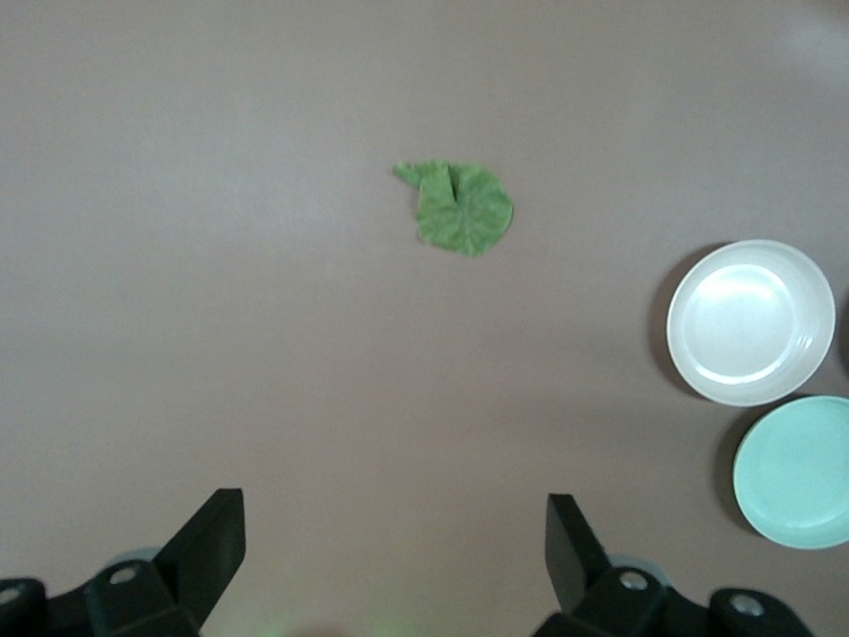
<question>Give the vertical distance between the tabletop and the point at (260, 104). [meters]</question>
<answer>0.000m</answer>
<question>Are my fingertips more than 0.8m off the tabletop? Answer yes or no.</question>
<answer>no</answer>
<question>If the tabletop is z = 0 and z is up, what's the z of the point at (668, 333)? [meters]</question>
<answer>0.020m</answer>
